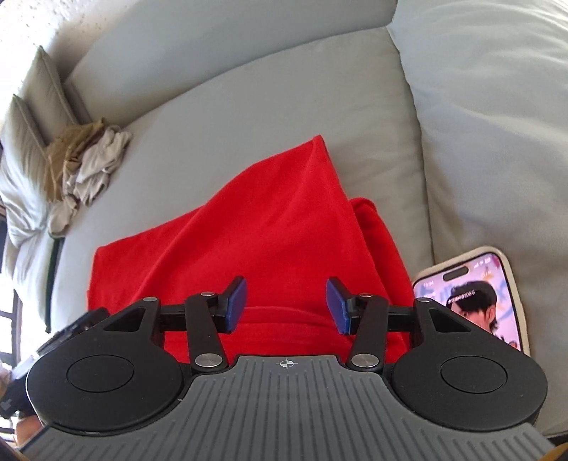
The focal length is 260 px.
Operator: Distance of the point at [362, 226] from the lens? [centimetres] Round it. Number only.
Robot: 20
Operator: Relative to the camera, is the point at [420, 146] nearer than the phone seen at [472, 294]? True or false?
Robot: False
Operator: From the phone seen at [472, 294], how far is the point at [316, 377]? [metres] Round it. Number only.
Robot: 0.16
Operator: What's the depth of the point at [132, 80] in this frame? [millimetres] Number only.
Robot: 493
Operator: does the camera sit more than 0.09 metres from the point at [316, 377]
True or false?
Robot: False
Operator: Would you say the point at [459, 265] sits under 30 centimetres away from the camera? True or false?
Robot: True
